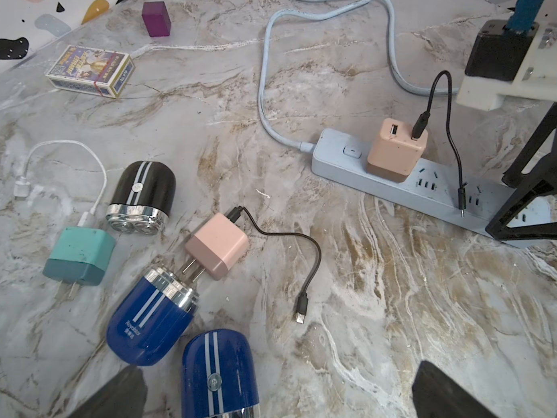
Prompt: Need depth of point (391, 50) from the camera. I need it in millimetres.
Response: About 396 mm.

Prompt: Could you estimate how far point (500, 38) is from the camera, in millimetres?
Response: About 184 mm.

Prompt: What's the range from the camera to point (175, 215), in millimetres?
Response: About 285 mm.

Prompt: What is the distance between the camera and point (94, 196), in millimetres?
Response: About 295 mm.

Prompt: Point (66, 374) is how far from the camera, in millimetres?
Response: About 218 mm.

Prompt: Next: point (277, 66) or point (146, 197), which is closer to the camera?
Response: Point (146, 197).

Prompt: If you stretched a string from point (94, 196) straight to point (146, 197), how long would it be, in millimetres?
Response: About 82 mm.

